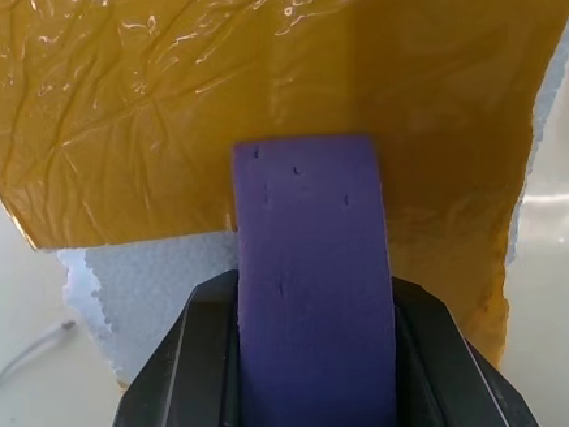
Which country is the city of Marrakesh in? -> Marrakesh is in Morocco.
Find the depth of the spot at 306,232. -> Approx. 7.3 cm.
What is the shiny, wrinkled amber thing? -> It looks like wide strips of glossy amber tape or film.
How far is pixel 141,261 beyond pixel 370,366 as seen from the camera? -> Approx. 3.0 cm.
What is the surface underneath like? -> It is a smooth, pale surface that looks white or light grey.
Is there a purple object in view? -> Yes, there is.
